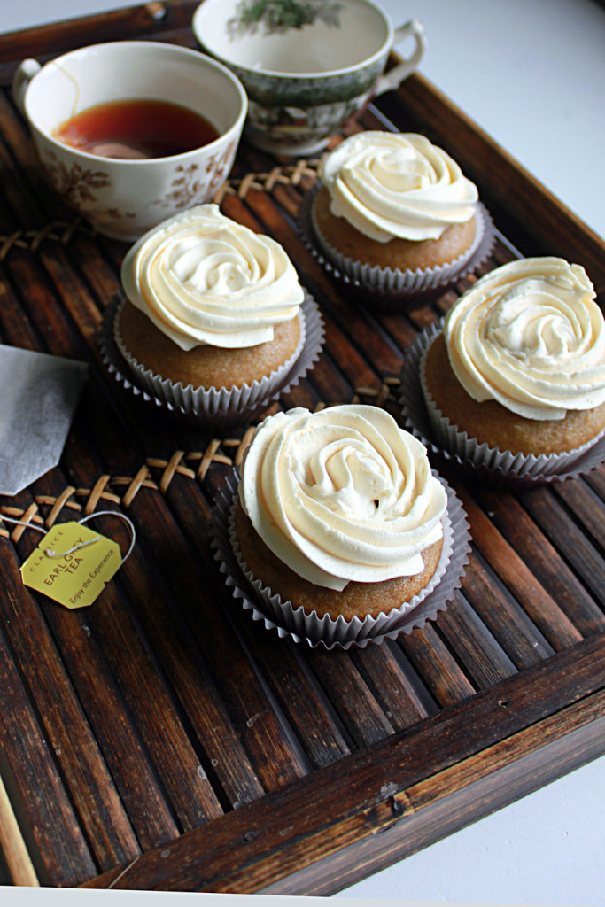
A grasp on the white ceramic teacup near (121,179) requires a jaw opening of about 3.3 inches.
To grasp the cupcake near (340,523), the gripper must open about 2.7 inches.
To grasp the brown fluted cupcake liner near (327,624), the gripper must open about 2.8 inches.
The breadth of the tea bag paper tag is about 1.1 inches.
